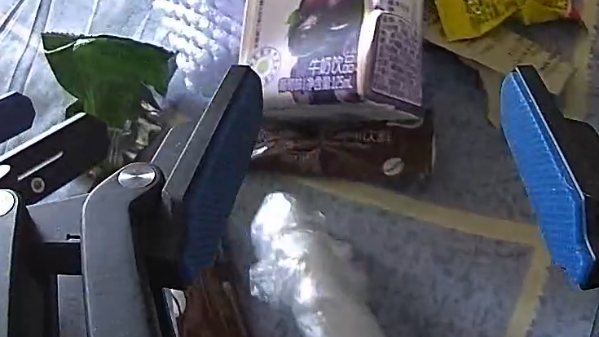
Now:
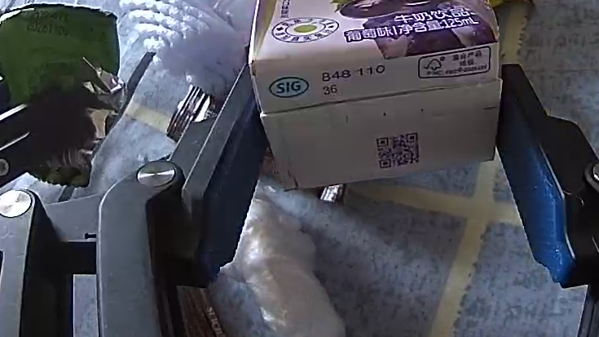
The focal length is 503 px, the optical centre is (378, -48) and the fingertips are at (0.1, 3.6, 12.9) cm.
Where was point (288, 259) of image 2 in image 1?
[342, 295]
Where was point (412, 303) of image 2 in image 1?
out of view
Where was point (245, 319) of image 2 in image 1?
out of view
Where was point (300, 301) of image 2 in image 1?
out of view
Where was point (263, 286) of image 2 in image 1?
[317, 327]
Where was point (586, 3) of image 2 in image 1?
out of view
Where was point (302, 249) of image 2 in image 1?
[354, 279]
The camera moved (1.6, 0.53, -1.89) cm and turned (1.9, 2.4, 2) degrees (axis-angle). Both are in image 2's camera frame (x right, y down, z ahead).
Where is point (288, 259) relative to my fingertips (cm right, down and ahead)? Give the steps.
In image 1: (342, 295)
Lens distortion: too large to triangulate
Depth ≈ 12.5 cm
Right of the camera ≈ -2.6 cm
Down from the camera ≈ 8.9 cm
From the fingertips = (right, down, depth) − fingertips = (-2.6, 8.9, 12.5) − (0.1, 3.6, 12.9) = (-2.7, 5.3, -0.4) cm
Between the fingers? no
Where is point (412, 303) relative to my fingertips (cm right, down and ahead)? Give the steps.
In image 1: out of view, so can't triangulate
Depth ≈ 12.6 cm
Right of the camera ≈ 1.1 cm
Down from the camera ≈ 10.7 cm
From the fingertips = (right, down, depth) − fingertips = (1.1, 10.7, 12.6) − (0.1, 3.6, 12.9) = (1.0, 7.1, -0.3) cm
Between the fingers? no
